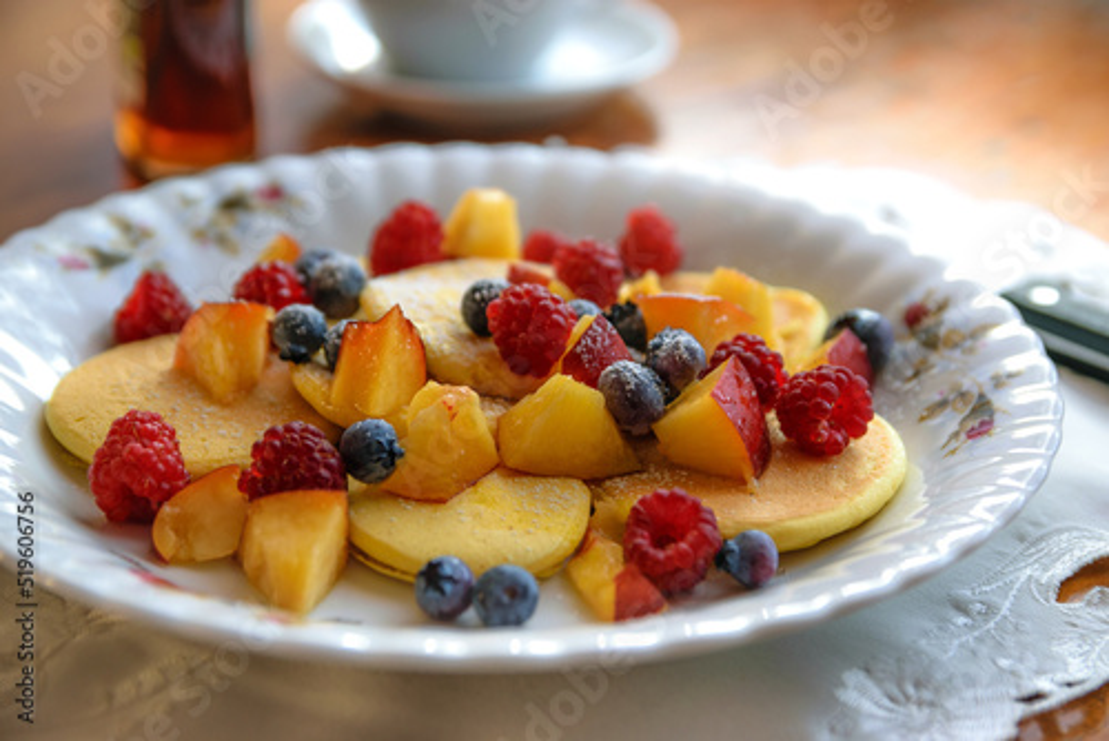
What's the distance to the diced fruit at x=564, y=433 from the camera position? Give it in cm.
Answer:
36
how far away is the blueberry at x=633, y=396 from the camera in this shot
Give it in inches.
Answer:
14
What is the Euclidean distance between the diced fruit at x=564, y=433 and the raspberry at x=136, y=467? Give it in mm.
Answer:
86
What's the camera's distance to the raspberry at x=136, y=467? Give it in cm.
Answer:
35
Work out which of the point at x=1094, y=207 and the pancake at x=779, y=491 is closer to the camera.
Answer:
pancake at x=779, y=491
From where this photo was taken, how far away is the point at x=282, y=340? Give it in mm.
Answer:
389
